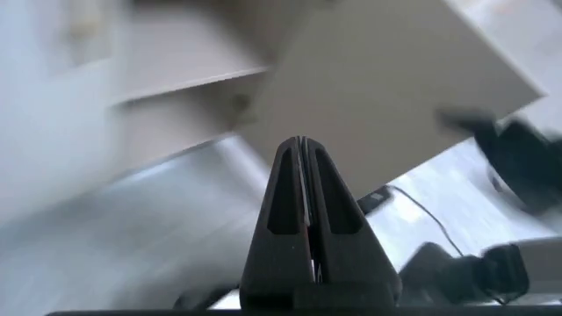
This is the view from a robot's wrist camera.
Query: Can you measure the spot at <212, 69> to the spot at <135, 70>, in centimetres? Number only.
Result: 14.6
Query: In this photo, does the spot at <200, 208> lie less than 40 cm from the point the shot was taken from? True or false?
Result: False
Query: I'm trying to figure out if the spot at <110, 117> or the spot at <285, 112> is closer to the camera. Which?
Result: spot at <110, 117>
Query: 100 cm: is the spot at <135, 70> farther than that from the camera? True or false?
Result: False
Query: Identify the one closer to the camera: the spot at <81, 168> or the spot at <189, 247>.
Result: spot at <81, 168>
Query: How far does the spot at <212, 69> lie from the point of view of this shot, in centimetres? Number only.
Result: 58.4
